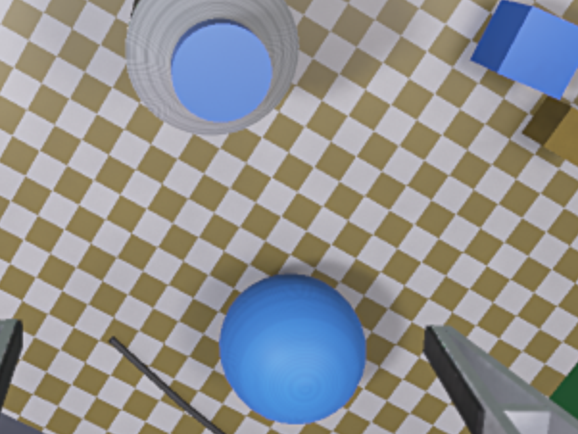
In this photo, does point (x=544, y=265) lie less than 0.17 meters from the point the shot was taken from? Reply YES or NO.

NO

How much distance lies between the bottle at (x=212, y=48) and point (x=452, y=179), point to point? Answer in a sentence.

The straight-line distance between the bottle at (x=212, y=48) and point (x=452, y=179) is 0.199 meters.

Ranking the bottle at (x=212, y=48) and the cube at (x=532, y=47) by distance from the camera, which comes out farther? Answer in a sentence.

Of the bottle at (x=212, y=48) and the cube at (x=532, y=47), the more distant from the viewpoint is the cube.

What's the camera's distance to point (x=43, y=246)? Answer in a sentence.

Looking through the camera, point (x=43, y=246) is about 0.381 meters away.

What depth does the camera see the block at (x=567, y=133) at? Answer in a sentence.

The camera is separated from the block at (x=567, y=133) by 0.377 meters.

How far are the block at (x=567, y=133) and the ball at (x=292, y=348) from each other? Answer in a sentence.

The block at (x=567, y=133) and the ball at (x=292, y=348) sit about 0.156 meters from each other.

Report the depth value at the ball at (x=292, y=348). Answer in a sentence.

Measured from the camera, the ball at (x=292, y=348) is 0.350 meters away.

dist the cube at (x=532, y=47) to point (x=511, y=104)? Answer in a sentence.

The Euclidean distance from the cube at (x=532, y=47) to point (x=511, y=104) measures 0.045 meters.

